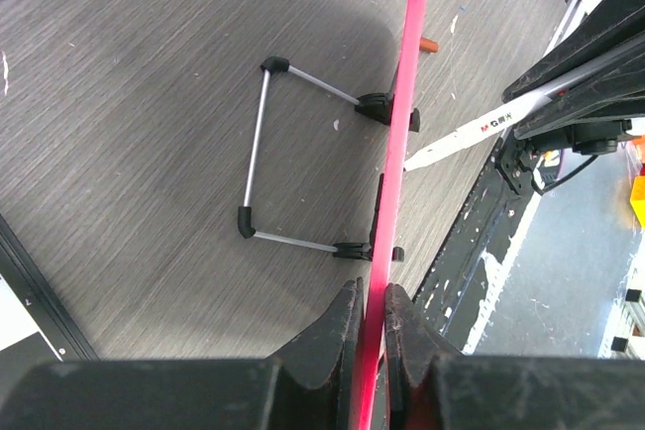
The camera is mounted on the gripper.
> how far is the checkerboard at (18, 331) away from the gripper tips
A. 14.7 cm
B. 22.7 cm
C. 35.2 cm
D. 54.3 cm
B.
